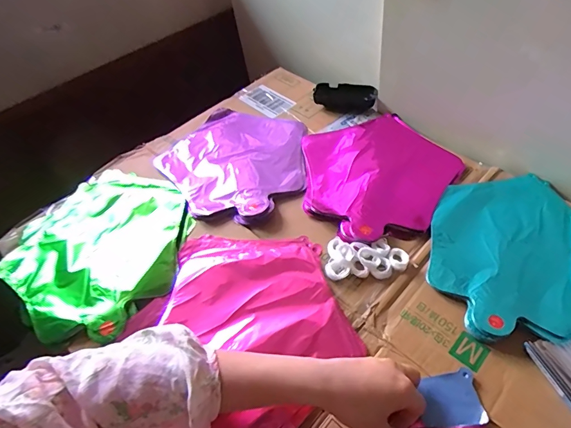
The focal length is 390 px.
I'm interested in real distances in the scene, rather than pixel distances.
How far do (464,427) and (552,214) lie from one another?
1.033 ft

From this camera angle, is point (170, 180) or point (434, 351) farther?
point (170, 180)

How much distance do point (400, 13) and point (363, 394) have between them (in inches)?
20.12

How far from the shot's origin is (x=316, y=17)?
1.357 m

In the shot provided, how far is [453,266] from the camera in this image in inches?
18.29

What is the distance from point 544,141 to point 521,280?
247 mm

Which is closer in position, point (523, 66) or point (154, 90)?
point (523, 66)

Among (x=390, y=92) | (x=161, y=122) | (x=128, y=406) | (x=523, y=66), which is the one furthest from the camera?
(x=161, y=122)

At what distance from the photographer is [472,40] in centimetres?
54.5

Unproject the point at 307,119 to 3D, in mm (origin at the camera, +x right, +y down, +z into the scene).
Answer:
(40, -171, 704)

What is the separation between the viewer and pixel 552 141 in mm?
553

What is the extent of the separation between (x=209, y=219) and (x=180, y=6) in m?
0.899

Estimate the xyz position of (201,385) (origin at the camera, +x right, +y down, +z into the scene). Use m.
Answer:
(-0.065, 0.134, 0.313)

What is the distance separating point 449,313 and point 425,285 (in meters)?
0.043

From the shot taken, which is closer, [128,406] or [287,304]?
[128,406]

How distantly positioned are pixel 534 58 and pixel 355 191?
31.5 centimetres

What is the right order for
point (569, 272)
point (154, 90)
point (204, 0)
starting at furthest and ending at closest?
point (204, 0), point (154, 90), point (569, 272)

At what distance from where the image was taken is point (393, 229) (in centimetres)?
51.6

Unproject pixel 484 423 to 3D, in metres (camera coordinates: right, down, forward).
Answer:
(0.190, 0.200, 0.357)

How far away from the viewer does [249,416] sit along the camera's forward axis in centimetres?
39.3

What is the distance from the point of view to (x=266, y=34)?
1.292 meters

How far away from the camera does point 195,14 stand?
128.2 centimetres

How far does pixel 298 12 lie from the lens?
130.5 cm
